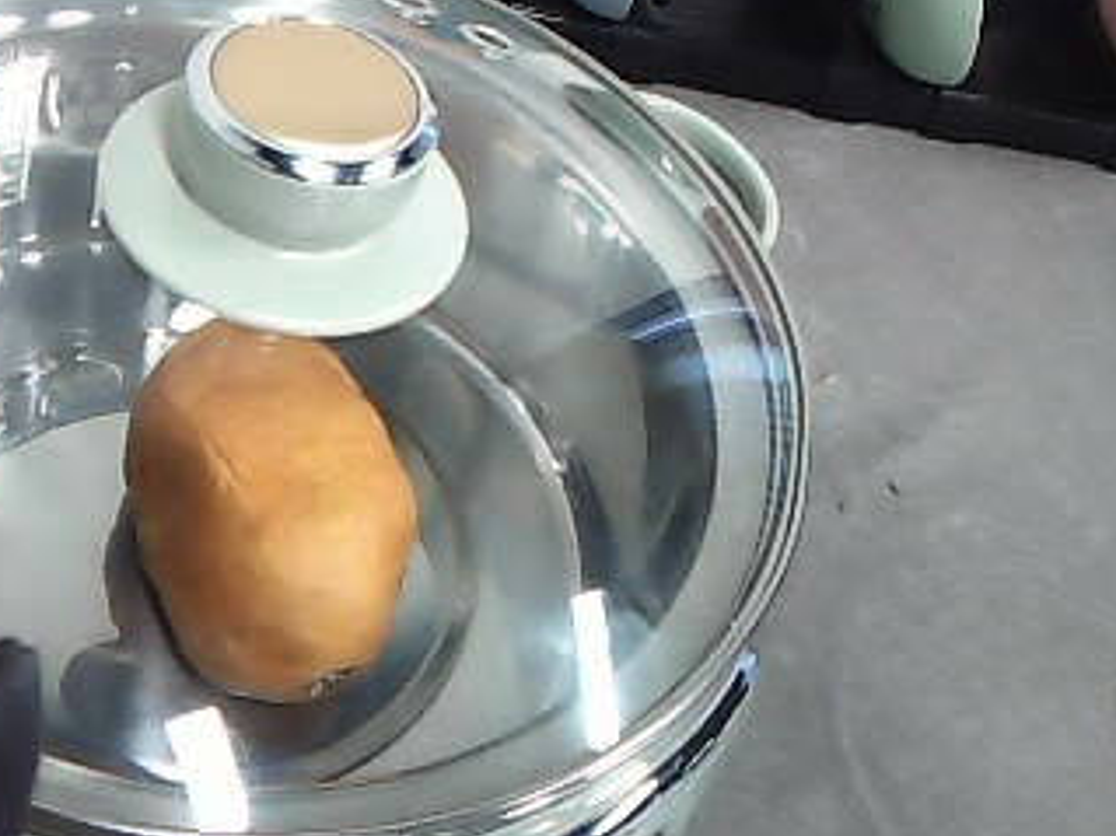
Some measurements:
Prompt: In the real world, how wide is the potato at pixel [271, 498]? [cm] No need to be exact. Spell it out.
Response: Six centimetres.

